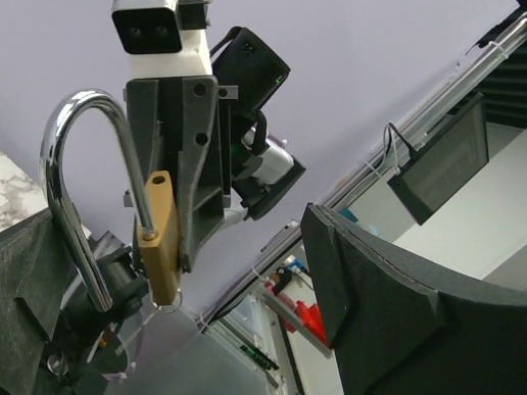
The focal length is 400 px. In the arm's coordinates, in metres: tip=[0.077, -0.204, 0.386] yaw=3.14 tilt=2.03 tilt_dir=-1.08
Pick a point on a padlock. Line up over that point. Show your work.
Padlock: at (156, 240)
Going straight down, the gripper lands: below the picture
Error right in the picture ≈ 0.004 m
Error up in the picture ≈ 0.029 m
Picture right, in the arm's axes = (cos(yaw), sin(yaw)) = (cos(3.14), sin(3.14)) = (-1.000, 0.002)
Picture up, in the arm's axes = (-sin(yaw), cos(yaw)) = (-0.002, -1.000)
Move = error right × picture right + error up × picture up = 0.004 × (-1.000, 0.002) + 0.029 × (-0.002, -1.000) = (-0.004, -0.029) m
Goal = tip + move = (0.077, -0.204) + (-0.004, -0.029) = (0.073, -0.233) m
Distance to move = √((-0.004)² + (-0.029)²) = 0.029 m
Already lined up (within 0.02 m)? 0.029 ≥ 0.02, so no
